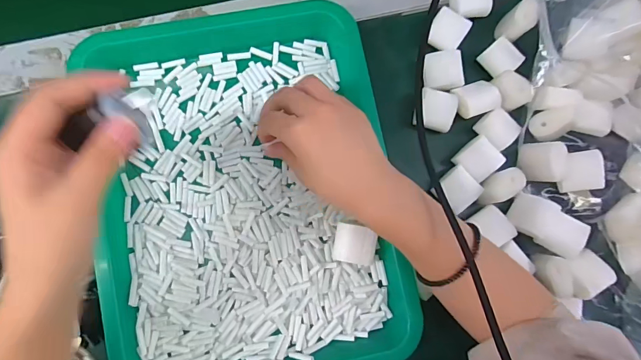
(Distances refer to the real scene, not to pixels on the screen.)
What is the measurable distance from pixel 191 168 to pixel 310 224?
121 mm

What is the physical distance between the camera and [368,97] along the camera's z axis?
1.149ft

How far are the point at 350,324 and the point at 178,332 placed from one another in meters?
0.15

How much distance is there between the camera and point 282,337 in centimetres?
32.5

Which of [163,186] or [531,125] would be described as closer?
[163,186]

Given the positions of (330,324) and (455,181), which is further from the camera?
(455,181)

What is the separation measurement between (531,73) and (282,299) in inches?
12.17

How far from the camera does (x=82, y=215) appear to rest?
188mm

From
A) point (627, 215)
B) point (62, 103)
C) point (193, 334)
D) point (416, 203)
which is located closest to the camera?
point (62, 103)

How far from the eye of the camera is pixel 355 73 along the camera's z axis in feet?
1.17

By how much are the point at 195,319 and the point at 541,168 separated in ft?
1.12

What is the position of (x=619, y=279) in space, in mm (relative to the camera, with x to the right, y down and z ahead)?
(268, 90, 361)

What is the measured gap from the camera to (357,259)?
32.7cm

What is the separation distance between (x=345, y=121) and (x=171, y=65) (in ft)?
0.62

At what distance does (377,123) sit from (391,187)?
94 millimetres

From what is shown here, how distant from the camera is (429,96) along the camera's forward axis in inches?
14.60

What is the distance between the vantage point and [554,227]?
0.36m

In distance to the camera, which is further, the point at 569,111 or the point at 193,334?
the point at 569,111

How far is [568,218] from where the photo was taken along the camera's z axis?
0.36 m

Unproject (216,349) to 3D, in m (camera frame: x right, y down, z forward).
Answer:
(-0.090, 0.146, 0.310)

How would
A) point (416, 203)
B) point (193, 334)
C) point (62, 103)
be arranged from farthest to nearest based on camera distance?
point (193, 334) > point (416, 203) > point (62, 103)

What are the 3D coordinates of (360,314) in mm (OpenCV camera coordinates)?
(35, 121, 336)

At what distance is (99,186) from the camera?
18.7cm
